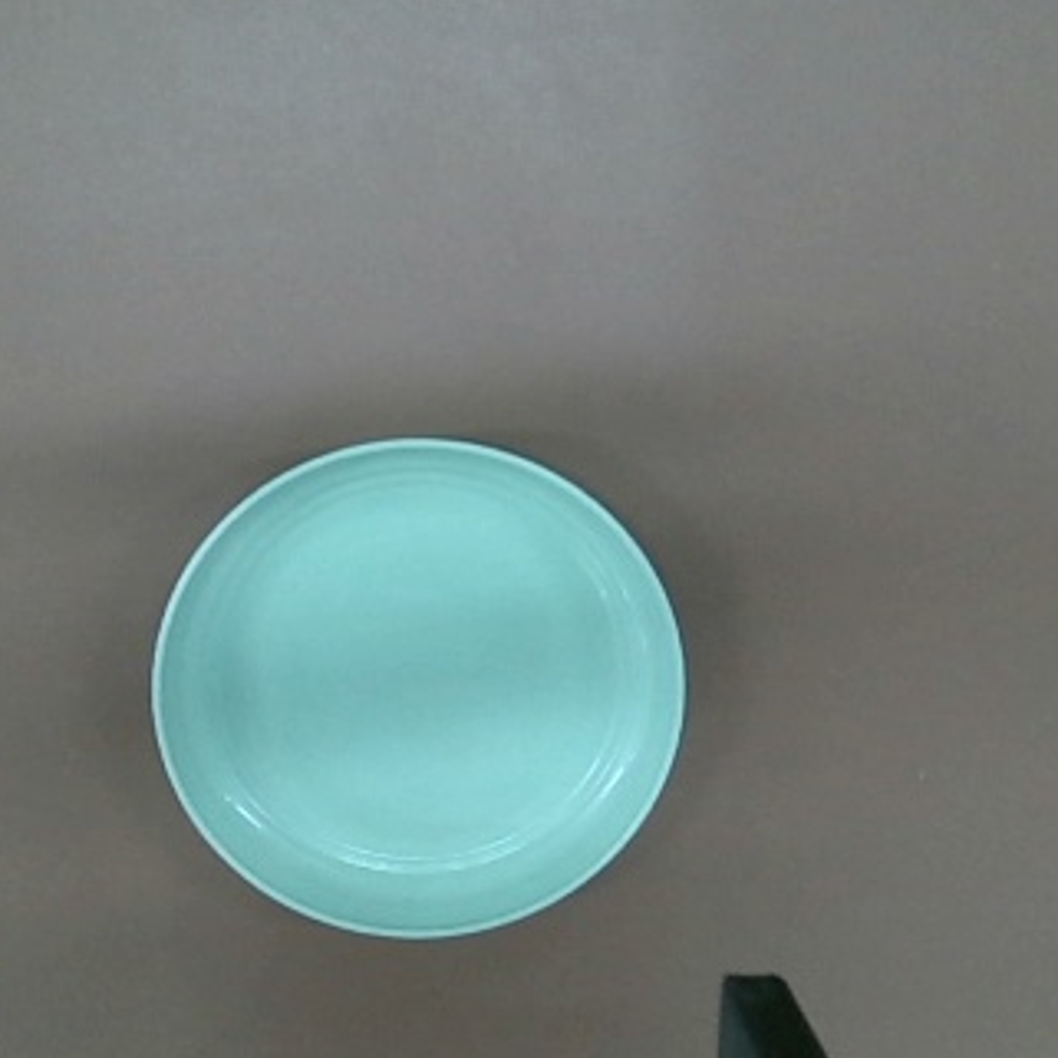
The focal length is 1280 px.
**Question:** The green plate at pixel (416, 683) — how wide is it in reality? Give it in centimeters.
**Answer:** The green plate at pixel (416, 683): about 19.3 centimeters.

